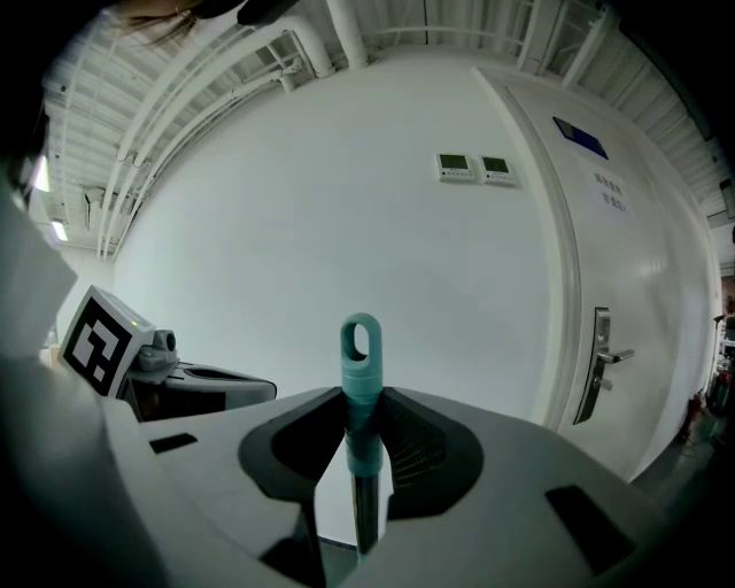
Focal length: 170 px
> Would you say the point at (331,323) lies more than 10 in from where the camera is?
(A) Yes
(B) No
A
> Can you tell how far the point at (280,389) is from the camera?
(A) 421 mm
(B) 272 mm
A
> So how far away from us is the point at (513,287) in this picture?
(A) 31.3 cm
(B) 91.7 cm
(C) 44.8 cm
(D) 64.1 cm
A
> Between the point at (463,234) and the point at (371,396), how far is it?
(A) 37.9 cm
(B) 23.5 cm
A
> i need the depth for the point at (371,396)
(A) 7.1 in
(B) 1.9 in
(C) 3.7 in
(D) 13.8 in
C
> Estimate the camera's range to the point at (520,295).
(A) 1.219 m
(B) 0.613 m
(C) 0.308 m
C
